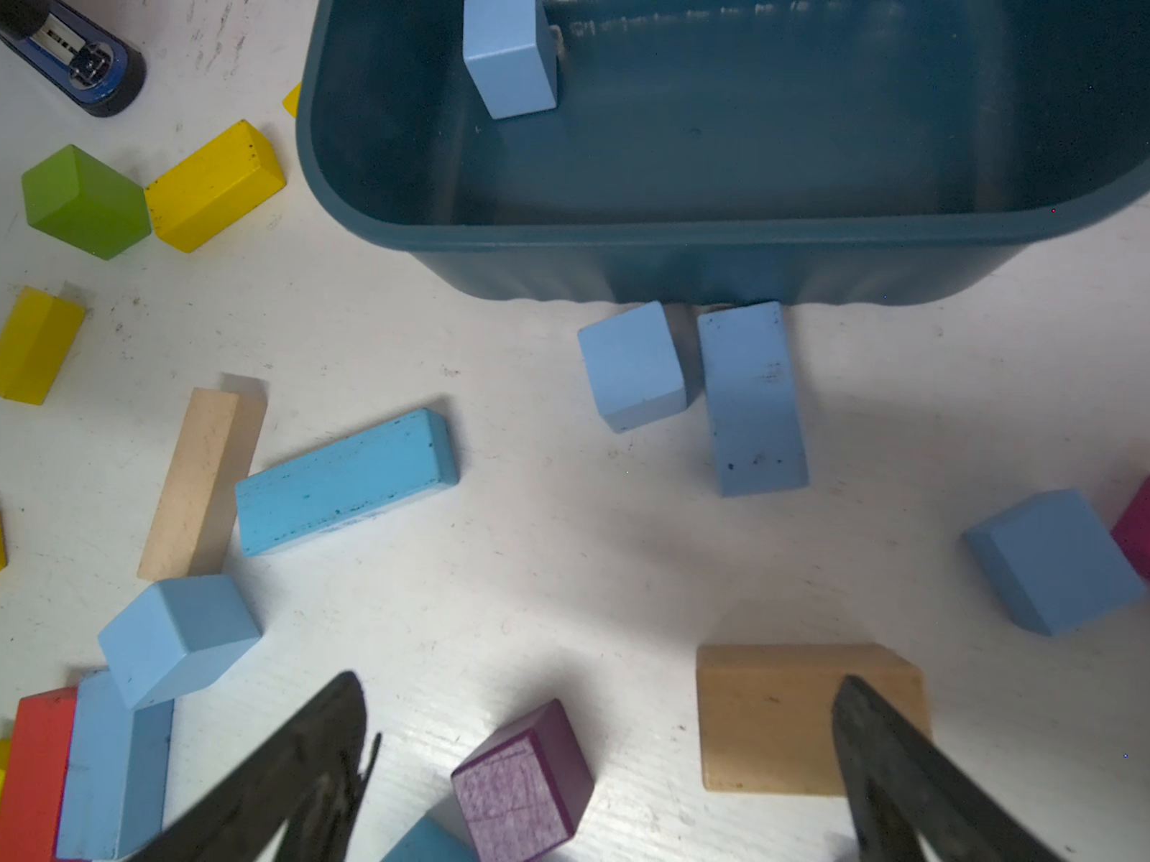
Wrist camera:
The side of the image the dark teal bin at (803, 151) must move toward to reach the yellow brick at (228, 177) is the left.
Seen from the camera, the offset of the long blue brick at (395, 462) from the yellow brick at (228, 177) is 9.6 cm right, 12.0 cm down and 4.2 cm back.
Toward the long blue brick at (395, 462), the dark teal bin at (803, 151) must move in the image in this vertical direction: down.
